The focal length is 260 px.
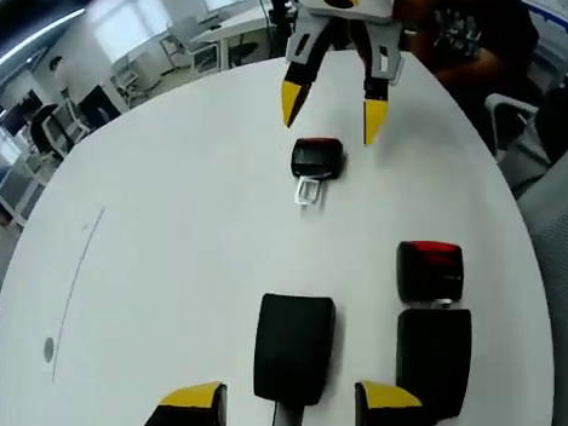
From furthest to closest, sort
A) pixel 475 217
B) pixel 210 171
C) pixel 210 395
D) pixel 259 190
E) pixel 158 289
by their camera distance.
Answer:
1. pixel 210 171
2. pixel 259 190
3. pixel 158 289
4. pixel 475 217
5. pixel 210 395

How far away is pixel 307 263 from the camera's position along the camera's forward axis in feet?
0.709

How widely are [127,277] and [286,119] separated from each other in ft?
0.827

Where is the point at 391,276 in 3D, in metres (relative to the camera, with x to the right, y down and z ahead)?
(0.088, 0.049, 0.191)

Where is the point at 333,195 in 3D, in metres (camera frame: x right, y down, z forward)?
(0.049, -0.018, 0.253)

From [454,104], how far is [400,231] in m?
0.276

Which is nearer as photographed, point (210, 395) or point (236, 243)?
point (210, 395)

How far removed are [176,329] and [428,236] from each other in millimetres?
246

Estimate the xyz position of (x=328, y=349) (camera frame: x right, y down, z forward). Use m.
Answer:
(0.031, 0.091, 0.154)

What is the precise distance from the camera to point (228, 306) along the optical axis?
0.683 ft

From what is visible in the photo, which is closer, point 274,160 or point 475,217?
point 475,217

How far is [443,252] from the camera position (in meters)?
0.159

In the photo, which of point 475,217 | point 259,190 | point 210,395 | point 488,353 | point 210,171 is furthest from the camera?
point 210,171

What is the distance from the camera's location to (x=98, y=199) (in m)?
0.388

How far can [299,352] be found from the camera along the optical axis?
15.0 cm

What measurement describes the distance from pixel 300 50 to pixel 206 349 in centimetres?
29.4

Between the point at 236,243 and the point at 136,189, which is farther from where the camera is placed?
the point at 136,189

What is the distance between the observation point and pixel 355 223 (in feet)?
0.750

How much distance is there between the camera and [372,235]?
0.712 ft

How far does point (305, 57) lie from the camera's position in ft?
0.722

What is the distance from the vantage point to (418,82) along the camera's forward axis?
0.369 metres

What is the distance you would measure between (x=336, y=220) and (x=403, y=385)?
0.153 meters

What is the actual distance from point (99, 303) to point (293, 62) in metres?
0.351
